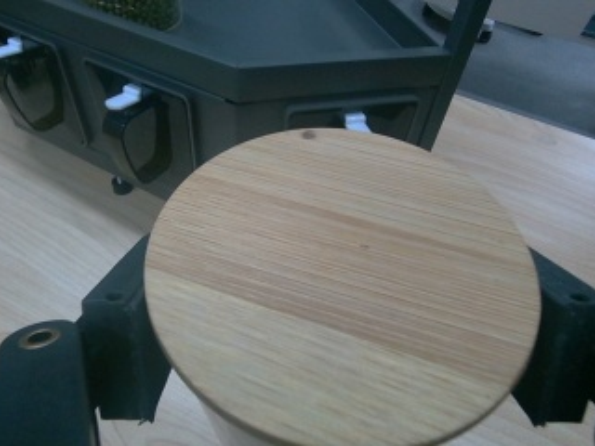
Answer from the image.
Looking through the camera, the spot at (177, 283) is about 0.061 meters away.
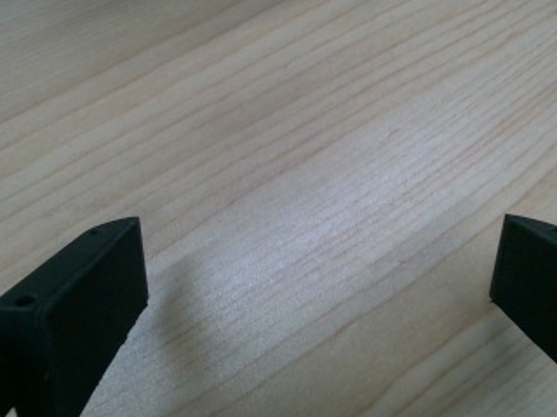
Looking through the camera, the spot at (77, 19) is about 0.193 meters away.
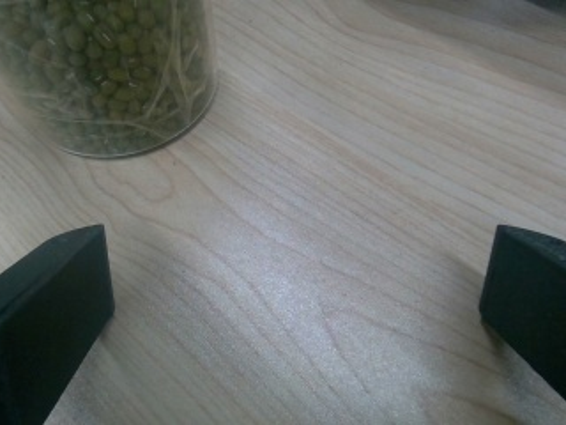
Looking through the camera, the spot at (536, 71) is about 0.158 meters away.
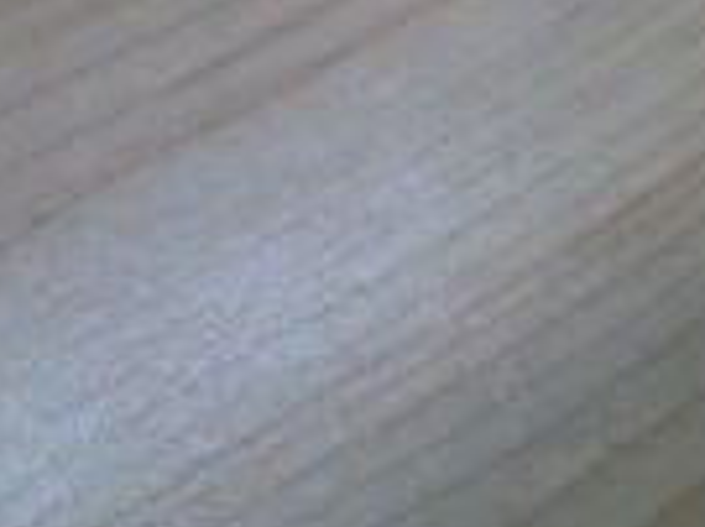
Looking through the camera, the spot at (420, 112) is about 0.141 meters away.
